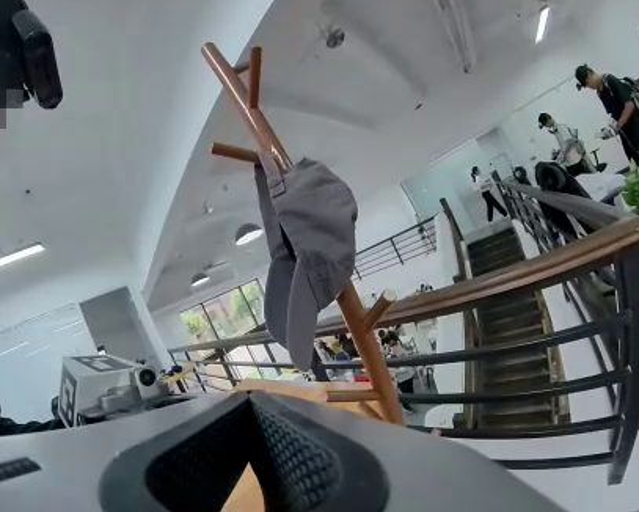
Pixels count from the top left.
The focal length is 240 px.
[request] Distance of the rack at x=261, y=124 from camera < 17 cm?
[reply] No
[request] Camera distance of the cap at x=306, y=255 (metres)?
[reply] It's 0.294 m away.
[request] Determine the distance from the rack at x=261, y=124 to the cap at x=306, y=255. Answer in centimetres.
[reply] That's roughly 22.2 cm.
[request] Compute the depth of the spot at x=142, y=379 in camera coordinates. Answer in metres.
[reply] The depth is 0.154 m.
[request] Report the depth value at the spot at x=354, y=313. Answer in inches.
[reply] That's 13.4 in.
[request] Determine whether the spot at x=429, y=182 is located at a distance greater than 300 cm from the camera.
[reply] Yes
